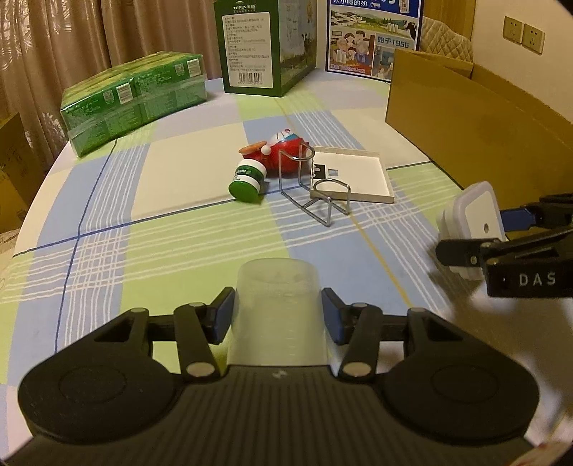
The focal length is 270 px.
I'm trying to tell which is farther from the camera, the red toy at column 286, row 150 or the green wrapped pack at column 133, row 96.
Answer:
The green wrapped pack is further away.
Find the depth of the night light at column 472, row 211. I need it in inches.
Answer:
6.0 inches, roughly.
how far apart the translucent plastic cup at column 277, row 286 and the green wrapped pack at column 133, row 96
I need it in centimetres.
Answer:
About 40.6 centimetres.
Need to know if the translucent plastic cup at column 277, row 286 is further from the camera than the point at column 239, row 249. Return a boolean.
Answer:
false
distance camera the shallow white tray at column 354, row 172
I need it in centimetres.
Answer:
I'd estimate 29.3 centimetres.
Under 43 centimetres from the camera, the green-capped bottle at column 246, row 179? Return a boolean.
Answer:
true
